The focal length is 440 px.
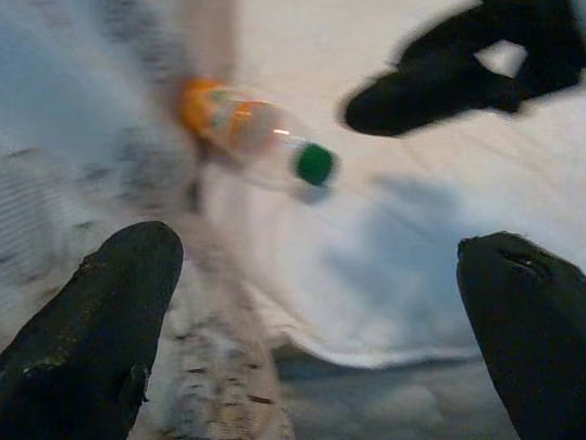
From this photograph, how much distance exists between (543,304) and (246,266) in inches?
10.61

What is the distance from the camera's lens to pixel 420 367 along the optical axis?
0.312 m

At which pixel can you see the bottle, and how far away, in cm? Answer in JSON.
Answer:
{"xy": [250, 132], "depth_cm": 36.3}

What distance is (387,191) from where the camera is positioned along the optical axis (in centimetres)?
35.4

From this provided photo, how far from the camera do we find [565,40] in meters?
0.171

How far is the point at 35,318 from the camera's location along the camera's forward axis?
6.5 cm

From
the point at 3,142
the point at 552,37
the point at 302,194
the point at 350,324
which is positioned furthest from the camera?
the point at 302,194

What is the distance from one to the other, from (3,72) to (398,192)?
273 millimetres

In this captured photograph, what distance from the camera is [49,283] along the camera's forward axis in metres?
0.139

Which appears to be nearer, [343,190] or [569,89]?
[569,89]

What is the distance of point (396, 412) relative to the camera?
0.343 m

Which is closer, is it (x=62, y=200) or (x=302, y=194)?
(x=62, y=200)

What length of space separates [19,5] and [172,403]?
0.175m

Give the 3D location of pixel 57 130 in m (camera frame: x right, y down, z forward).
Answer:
(-0.101, -0.038, 0.185)

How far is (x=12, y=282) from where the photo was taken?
0.128 meters

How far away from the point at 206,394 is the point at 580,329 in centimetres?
16.7

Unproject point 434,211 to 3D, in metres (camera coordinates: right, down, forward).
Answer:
(0.108, -0.006, 0.340)

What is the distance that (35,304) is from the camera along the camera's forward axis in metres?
0.132
